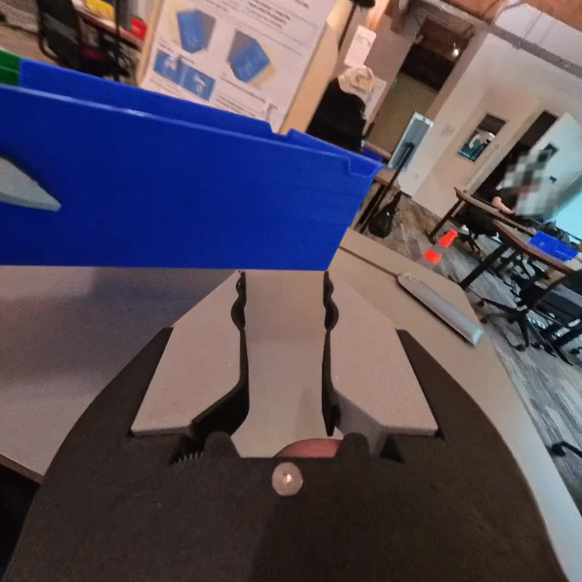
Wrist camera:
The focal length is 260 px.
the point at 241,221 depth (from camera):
0.20 m
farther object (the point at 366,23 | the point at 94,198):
the point at 366,23
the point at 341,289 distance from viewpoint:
0.12 m
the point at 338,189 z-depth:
0.20 m
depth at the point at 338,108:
1.73 m
